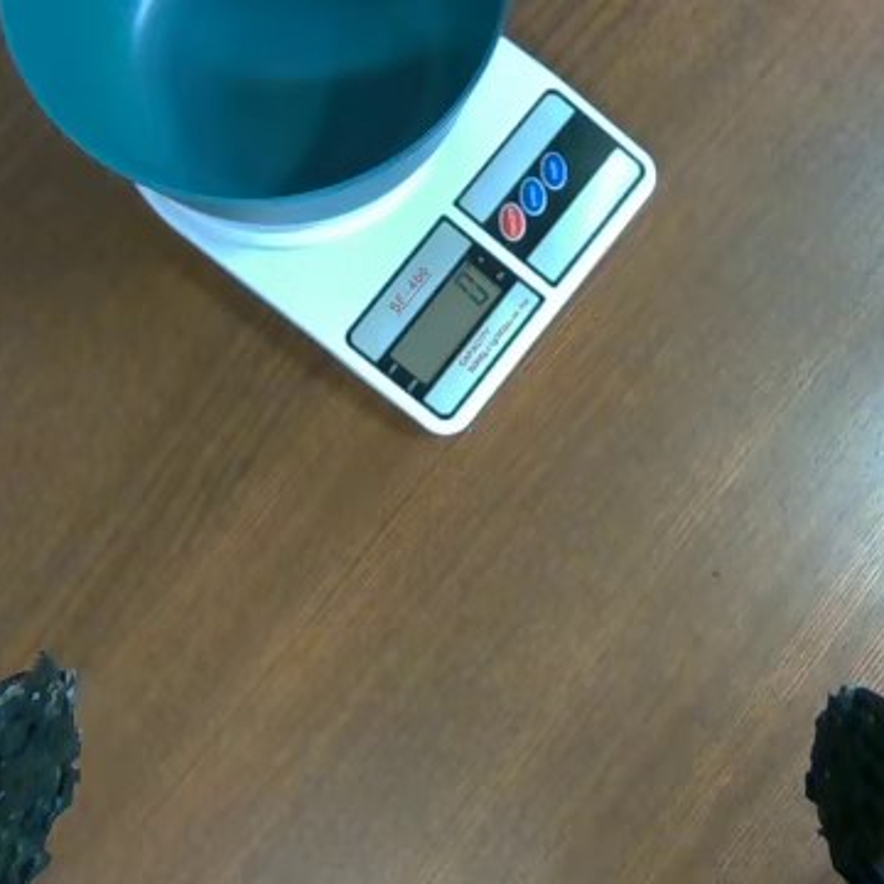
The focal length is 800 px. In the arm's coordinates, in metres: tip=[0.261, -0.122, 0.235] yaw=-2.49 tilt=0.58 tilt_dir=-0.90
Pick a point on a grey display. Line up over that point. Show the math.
Grey display: at (453, 310)
Spot straight below the gripper: (458, 592)
Error right in the image ≈ -0.004 m
Error up in the image ≈ 0.117 m
Image right, in the arm's axes = (cos(yaw), sin(yaw)) = (cos(-2.49), sin(-2.49)) = (-0.795, -0.606)
Image up, in the arm's axes = (-sin(yaw), cos(yaw)) = (0.606, -0.795)
Move = error right × image right + error up × image up = -0.004 × (-0.795, -0.606) + 0.117 × (0.606, -0.795) = (0.074, -0.091) m
Target = tip + move = (0.261, -0.122) + (0.074, -0.091) = (0.335, -0.213) m
Length of the move = √(0.074² + (-0.091)²) = 0.117 m
Already lined up (within 0.02 m)? 0.117 ≥ 0.02, so no
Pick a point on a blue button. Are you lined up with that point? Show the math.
Blue button: at (551, 180)
Spot straight below the gripper: (458, 592)
Error right in the image ≈ 0.037 m
Error up in the image ≈ 0.174 m
Image right, in the arm's axes = (cos(yaw), sin(yaw)) = (cos(-2.49), sin(-2.49)) = (-0.795, -0.606)
Image up, in the arm's axes = (-sin(yaw), cos(yaw)) = (0.606, -0.795)
Move = error right × image right + error up × image up = 0.037 × (-0.795, -0.606) + 0.174 × (0.606, -0.795) = (0.076, -0.161) m
Target = tip + move = (0.261, -0.122) + (0.076, -0.161) = (0.337, -0.283) m
Length of the move = √(0.076² + (-0.161)²) = 0.178 m
Lined up (within 0.02 m)? 0.178 ≥ 0.02, so no
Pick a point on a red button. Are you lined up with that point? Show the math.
Red button: at (514, 219)
Spot straight below the gripper: (458, 592)
Error right in the image ≈ 0.022 m
Error up in the image ≈ 0.157 m
Image right, in the arm's axes = (cos(yaw), sin(yaw)) = (cos(-2.49), sin(-2.49)) = (-0.795, -0.606)
Image up, in the arm's axes = (-sin(yaw), cos(yaw)) = (0.606, -0.795)
Move = error right × image right + error up × image up = 0.022 × (-0.795, -0.606) + 0.157 × (0.606, -0.795) = (0.078, -0.138) m
Target = tip + move = (0.261, -0.122) + (0.078, -0.138) = (0.339, -0.260) m
Length of the move = √(0.078² + (-0.138)²) = 0.159 m
Lined up (within 0.02 m)? 0.159 ≥ 0.02, so no
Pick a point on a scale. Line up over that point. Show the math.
Scale: at (298, 278)
Spot straight below the gripper: (458, 592)
Error right in the image ≈ -0.067 m
Error up in the image ≈ 0.128 m
Image right, in the arm's axes = (cos(yaw), sin(yaw)) = (cos(-2.49), sin(-2.49)) = (-0.795, -0.606)
Image up, in the arm's axes = (-sin(yaw), cos(yaw)) = (0.606, -0.795)
Move = error right × image right + error up × image up = -0.067 × (-0.795, -0.606) + 0.128 × (0.606, -0.795) = (0.131, -0.061) m
Target = tip + move = (0.261, -0.122) + (0.131, -0.061) = (0.392, -0.183) m
Length of the move = √(0.131² + (-0.061)²) = 0.145 m
Already lined up (within 0.02 m)? 0.145 ≥ 0.02, so no
